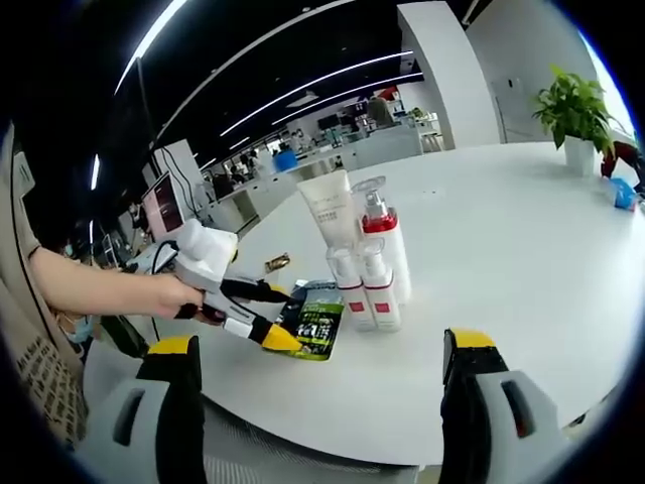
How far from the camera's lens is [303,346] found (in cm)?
26.3

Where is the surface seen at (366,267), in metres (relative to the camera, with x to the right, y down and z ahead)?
(0.043, 0.025, 0.196)

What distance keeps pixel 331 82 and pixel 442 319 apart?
5.799 metres

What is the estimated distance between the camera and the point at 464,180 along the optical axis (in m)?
0.518

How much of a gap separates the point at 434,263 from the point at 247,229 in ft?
11.726

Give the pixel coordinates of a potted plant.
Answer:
(571,109)

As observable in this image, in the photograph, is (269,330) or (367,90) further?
(367,90)

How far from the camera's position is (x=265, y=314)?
35.6cm

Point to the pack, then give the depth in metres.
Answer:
(315,321), 0.293 metres

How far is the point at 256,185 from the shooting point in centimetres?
295.2

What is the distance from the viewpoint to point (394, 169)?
2.849 feet

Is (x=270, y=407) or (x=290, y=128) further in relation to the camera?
(x=290, y=128)

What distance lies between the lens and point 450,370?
6.5 cm

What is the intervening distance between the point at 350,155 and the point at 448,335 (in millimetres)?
2451

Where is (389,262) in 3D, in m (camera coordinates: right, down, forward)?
(0.068, 0.022, 0.203)

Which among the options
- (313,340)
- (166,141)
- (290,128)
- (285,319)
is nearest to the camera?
(313,340)

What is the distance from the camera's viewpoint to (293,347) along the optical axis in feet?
0.803

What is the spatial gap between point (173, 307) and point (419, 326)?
1.015 ft

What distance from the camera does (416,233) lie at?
15.60 inches
